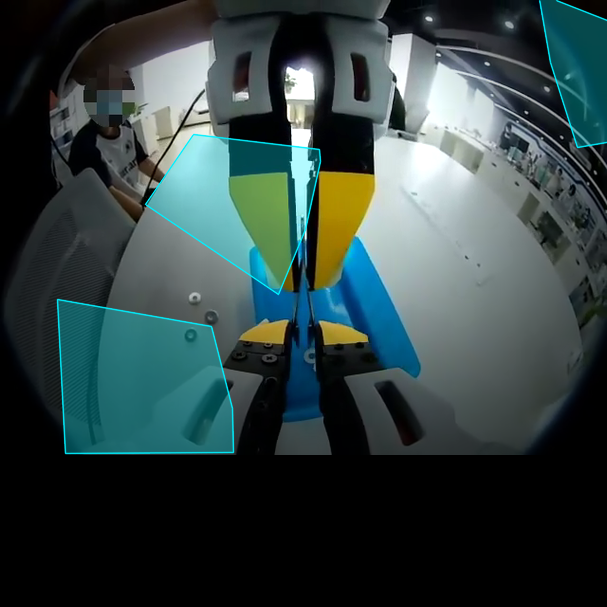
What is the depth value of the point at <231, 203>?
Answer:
~339 millimetres
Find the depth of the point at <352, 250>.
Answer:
~228 millimetres
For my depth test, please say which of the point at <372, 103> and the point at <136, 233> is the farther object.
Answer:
The point at <136, 233>
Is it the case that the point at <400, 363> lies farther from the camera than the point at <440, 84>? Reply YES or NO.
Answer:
NO
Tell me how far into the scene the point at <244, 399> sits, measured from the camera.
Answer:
~43 millimetres
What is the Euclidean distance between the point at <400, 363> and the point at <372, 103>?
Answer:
~191 millimetres
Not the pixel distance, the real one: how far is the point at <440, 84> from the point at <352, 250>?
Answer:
~4622 millimetres
